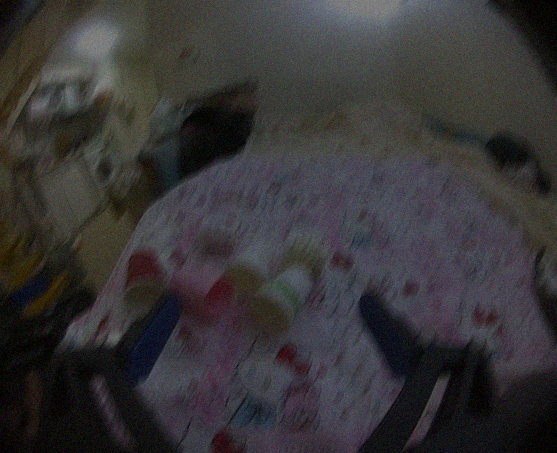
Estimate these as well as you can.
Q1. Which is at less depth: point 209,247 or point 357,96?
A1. point 209,247

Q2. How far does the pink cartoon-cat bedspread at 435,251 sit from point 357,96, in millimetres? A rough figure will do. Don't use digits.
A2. one thousand five hundred nineteen millimetres

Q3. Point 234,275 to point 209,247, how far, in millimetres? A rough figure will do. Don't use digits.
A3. one hundred thirty-two millimetres

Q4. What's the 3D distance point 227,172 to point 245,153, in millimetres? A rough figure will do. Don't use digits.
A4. two hundred seventy-four millimetres

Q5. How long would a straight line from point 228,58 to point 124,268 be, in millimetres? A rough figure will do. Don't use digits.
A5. one thousand six hundred thirty-one millimetres

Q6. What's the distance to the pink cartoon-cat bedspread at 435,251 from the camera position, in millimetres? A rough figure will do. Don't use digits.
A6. three hundred thirty-nine millimetres

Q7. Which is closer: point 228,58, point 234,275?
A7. point 234,275

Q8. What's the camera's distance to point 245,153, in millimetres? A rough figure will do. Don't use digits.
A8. nine hundred fifty-three millimetres

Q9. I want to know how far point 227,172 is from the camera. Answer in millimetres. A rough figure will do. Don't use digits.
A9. seven hundred twenty-eight millimetres

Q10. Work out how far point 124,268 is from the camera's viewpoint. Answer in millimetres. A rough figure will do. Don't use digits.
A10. four hundred seventeen millimetres

